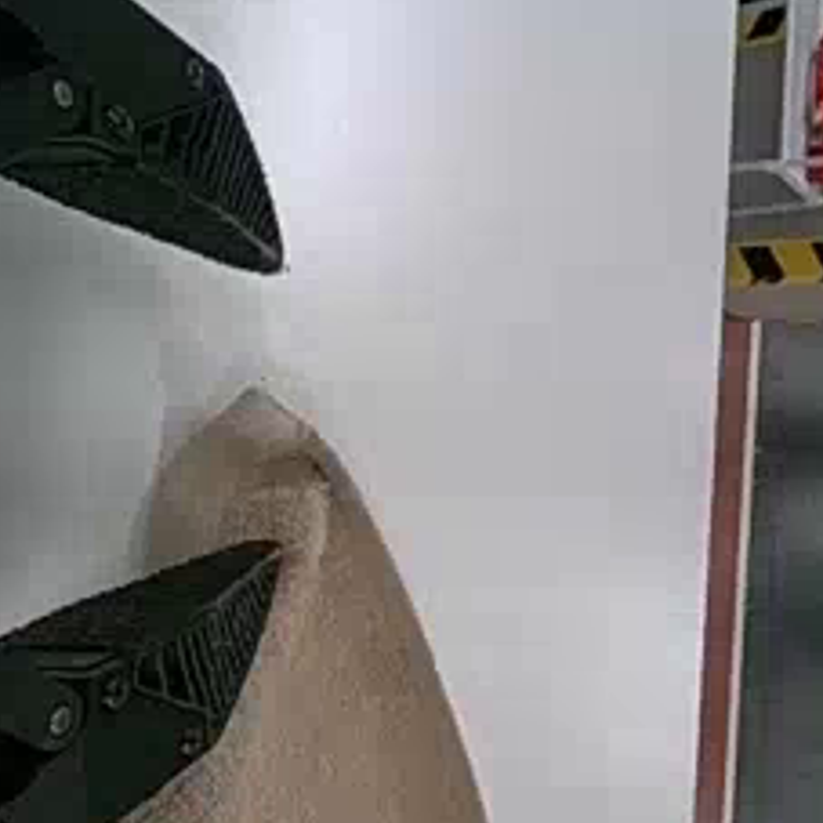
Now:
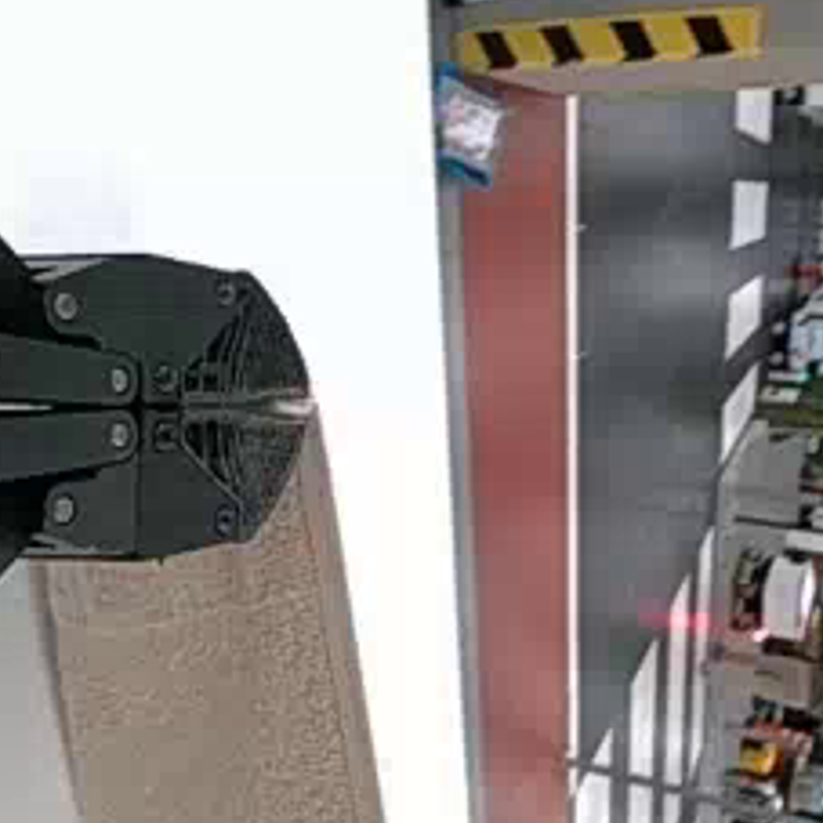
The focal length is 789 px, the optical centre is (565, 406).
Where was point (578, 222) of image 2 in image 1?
[754, 445]
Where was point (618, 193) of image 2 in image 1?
[795, 421]
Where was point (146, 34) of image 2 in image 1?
[495, 46]
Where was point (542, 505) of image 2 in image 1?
hidden
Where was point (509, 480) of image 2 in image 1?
hidden
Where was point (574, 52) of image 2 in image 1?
[774, 271]
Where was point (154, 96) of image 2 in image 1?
[491, 109]
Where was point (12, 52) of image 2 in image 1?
[375, 16]
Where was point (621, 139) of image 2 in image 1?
[800, 368]
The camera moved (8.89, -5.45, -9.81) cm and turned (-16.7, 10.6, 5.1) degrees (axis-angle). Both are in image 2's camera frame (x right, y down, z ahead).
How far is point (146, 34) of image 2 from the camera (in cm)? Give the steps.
In image 1: (495, 46)
Lens distortion: small
Without the rotation = (495, 46) rotated by (16.7, -10.6, -5.1) degrees = (258, -294)
Disparity in y = -294 − 34 = -328 px
Pixels from centre = -294 − 406 = -700 px
Depth = (focal length × move down − pixels from centre × move ahead) / disparity = (789 × (-5.45) − (-700) × (-9.81)) / (-328) = (-4300.05 − 6867) / (-328) = -11167.05 / (-328) = 34.0 cm
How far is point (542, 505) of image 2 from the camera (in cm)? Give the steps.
In image 1: hidden, so can't triangulate
Estimated depth ≈ 309.0 cm
